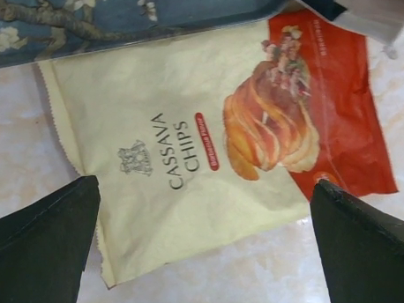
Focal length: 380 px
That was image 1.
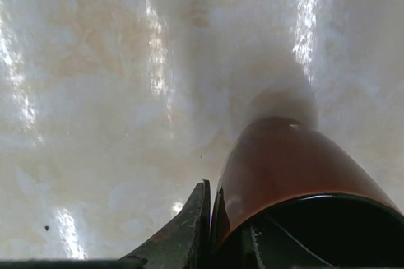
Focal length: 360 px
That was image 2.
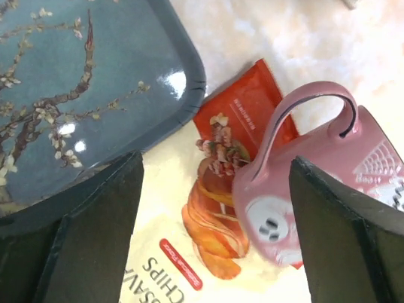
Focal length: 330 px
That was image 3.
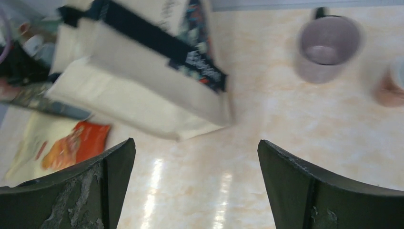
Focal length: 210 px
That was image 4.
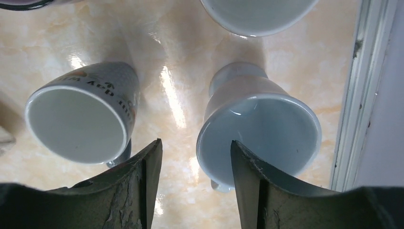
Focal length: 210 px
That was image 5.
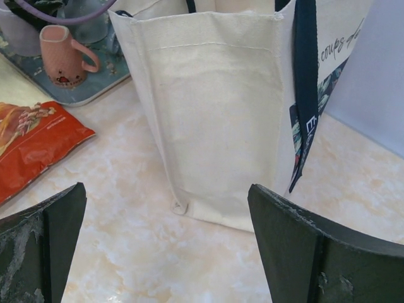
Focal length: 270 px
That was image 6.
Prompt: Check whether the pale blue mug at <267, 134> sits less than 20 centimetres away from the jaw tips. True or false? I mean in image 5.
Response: True.

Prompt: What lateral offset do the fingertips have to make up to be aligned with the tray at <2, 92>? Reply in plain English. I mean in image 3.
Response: Measured left/right from the fingertips, the tray at <2, 92> sits 15.0 centimetres left.

